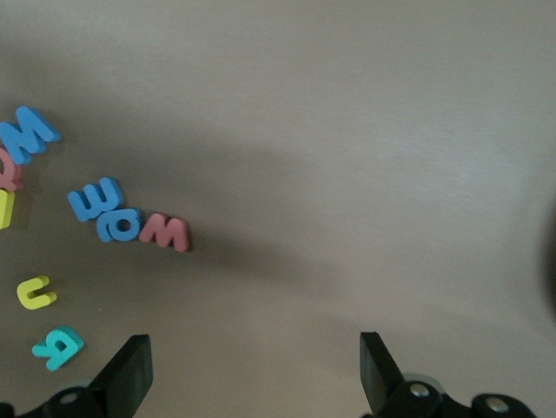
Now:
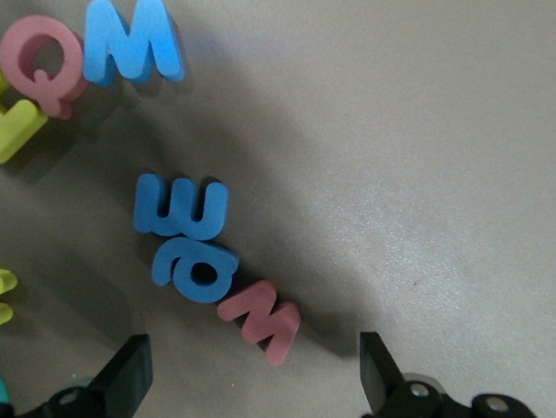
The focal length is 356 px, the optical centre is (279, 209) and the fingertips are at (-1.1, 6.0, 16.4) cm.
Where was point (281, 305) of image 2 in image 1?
[169, 221]
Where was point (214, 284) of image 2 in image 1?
[131, 227]
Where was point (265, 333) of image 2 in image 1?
[168, 237]
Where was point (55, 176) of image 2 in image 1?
[34, 218]
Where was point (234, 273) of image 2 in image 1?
[137, 217]
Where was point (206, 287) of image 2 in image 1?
[128, 230]
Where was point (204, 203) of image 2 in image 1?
[103, 191]
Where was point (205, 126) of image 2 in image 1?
[84, 154]
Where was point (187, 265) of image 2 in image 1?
[113, 225]
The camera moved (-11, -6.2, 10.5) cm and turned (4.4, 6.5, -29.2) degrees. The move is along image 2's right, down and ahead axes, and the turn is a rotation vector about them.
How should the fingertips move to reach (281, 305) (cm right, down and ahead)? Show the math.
In image 1: (169, 221)
Lens distortion: small
Corrected for the turn = (169, 221) rotated by (-4.4, -6.5, 29.2) degrees = (126, 180)
Parallax in x = 126 − 281 = -155 px
Pixels from centre = 126 − 279 = -153 px
Depth = (focal length × move right − pixels from centre × move ahead) / parallax = (356 × (-11) − (-153) × 10.5) / (-155) = (-3916 − (-1606.5)) / (-155) = -2309.5 / (-155) = 14.9 cm
Right of the camera = (x − centre x) × depth / focal length = (281 − 279) × 14.9 / 356 = 0.1 cm
Down from the camera = (y − centre y) × depth / focal length = (305 − 209) × 14.9 / 356 = 4.0 cm
Offset = (right, down, depth) − fingertips = (0.1, 4.0, 14.9) − (-1.1, 6.0, 16.4) = (1.2, -2.0, -1.5) cm
Would the fingertips close on that exact spot? no
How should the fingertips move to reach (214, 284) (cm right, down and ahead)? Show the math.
In image 1: (131, 227)
Lens distortion: small
Corrected for the turn = (131, 227) rotated by (-4.4, -6.5, 29.2) degrees = (87, 166)
Parallax in x = 87 − 214 = -127 px
Pixels from centre = 87 − 279 = -192 px
Depth = (focal length × move right − pixels from centre × move ahead) / parallax = (356 × (-11) − (-192) × 10.5) / (-127) = (-3916 − (-2016)) / (-127) = -1900 / (-127) = 15.0 cm
Right of the camera = (x − centre x) × depth / focal length = (214 − 279) × 15.0 / 356 = -2.7 cm
Down from the camera = (y − centre y) × depth / focal length = (284 − 209) × 15.0 / 356 = 3.2 cm
Offset = (right, down, depth) − fingertips = (-2.7, 3.2, 15.0) − (-1.1, 6.0, 16.4) = (-1.6, -2.8, -1.4) cm
Would the fingertips close on that exact spot? no
